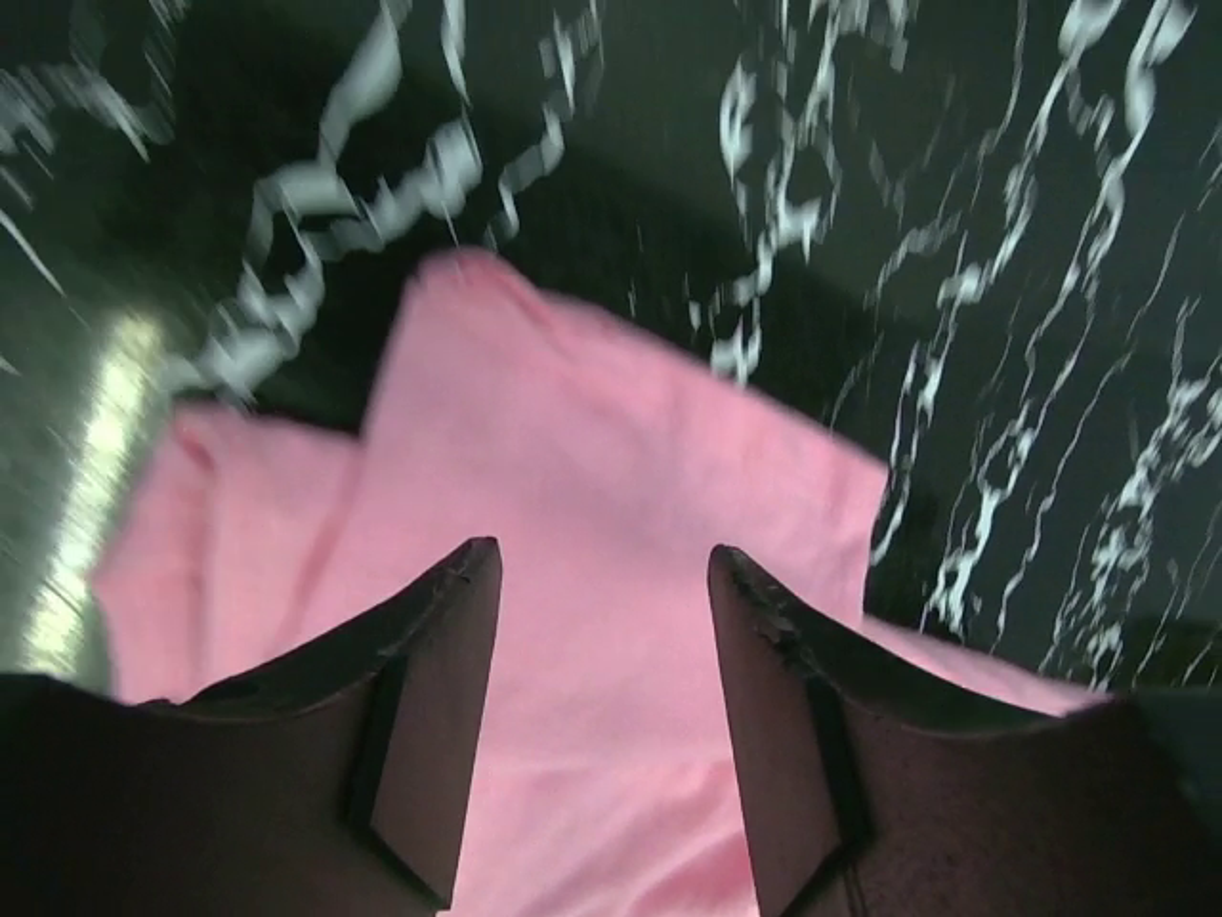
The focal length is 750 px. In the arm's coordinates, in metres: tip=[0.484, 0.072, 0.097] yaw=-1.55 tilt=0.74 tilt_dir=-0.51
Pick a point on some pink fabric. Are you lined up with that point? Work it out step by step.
Pink fabric: pixel (537, 425)
Going straight down, the gripper lands at: (495, 471)
Offset right in the image ~ 0.013 m
Offset up in the image ~ 0.013 m
Image right, in the arm's axes = (cos(yaw), sin(yaw)) = (cos(-1.55), sin(-1.55)) = (0.021, -1.000)
Image up, in the arm's axes = (-sin(yaw), cos(yaw)) = (1.000, 0.021)
Move = offset right * image right + offset up * image up = 0.013 * (0.021, -1.000) + 0.013 * (1.000, 0.021) = (0.013, -0.013) m
New position = tip + move = (0.484, 0.072) + (0.013, -0.013) = (0.497, 0.059) m
Distance to move = sqrt(0.013**2 + (-0.013)**2) = 0.018 m
Lined up (within 0.02 m)? 0.018 < 0.02, so yes
